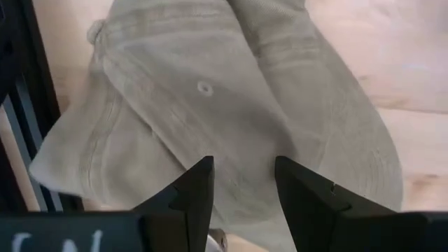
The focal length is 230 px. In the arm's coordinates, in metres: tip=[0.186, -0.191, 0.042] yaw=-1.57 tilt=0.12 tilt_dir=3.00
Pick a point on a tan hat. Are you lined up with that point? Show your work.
Tan hat: at (209, 105)
Spot straight below the gripper: (245, 151)
Offset right in the image ≈ -0.019 m
Offset up in the image ≈ 0.023 m
Image right, in the arm's axes = (cos(yaw), sin(yaw)) = (cos(-1.57), sin(-1.57)) = (0.001, -1.000)
Image up, in the arm's axes = (-sin(yaw), cos(yaw)) = (1.000, 0.001)
Move = offset right × image right + offset up × image up = -0.019 × (0.001, -1.000) + 0.023 × (1.000, 0.001) = (0.023, 0.019) m
New position = tip + move = (0.186, -0.191) + (0.023, 0.019) = (0.209, -0.172) m
Length of the move = √(0.023² + 0.019²) = 0.030 m
Lined up (within 0.02 m)? 0.030 ≥ 0.02, so no
